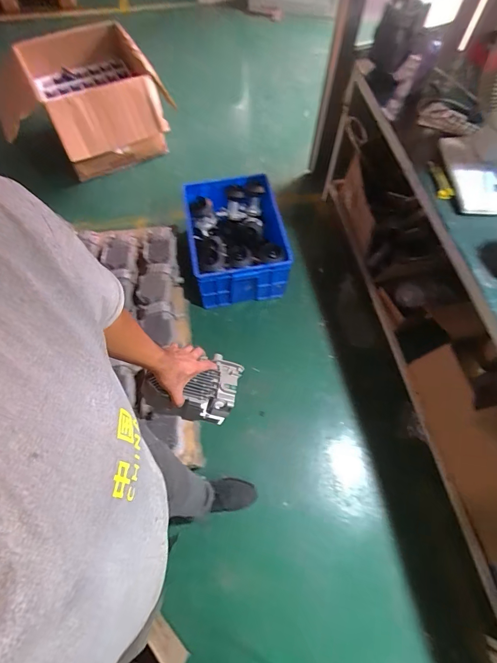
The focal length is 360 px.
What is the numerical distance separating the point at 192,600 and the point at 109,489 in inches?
48.43

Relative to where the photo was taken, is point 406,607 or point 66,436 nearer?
point 66,436

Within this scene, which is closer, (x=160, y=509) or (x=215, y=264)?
(x=160, y=509)

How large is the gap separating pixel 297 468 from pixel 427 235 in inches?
43.69

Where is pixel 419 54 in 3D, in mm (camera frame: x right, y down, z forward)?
(601, -975, 1265)

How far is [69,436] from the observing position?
0.237 m

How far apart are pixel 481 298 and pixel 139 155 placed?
1.974 m

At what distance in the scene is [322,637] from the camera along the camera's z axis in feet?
3.767

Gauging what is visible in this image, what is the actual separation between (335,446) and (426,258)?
0.831 meters

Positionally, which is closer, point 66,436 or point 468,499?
point 66,436

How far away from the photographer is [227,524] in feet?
4.516

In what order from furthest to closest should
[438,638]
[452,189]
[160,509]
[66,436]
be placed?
[438,638], [452,189], [160,509], [66,436]

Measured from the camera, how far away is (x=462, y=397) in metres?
1.252

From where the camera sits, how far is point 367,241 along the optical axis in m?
1.727

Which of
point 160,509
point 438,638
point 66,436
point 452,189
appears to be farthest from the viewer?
point 438,638

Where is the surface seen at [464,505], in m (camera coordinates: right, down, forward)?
(0.784, 0.631, 1.308)

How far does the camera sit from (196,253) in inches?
63.98

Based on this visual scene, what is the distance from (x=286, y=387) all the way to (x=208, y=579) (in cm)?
77.0

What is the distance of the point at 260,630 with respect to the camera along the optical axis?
116.6 centimetres

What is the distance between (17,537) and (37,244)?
168 mm

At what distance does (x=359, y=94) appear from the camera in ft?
4.826

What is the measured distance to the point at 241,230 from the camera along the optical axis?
1.765 meters

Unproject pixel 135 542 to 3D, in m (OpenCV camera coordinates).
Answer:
(-0.100, 0.187, 0.318)
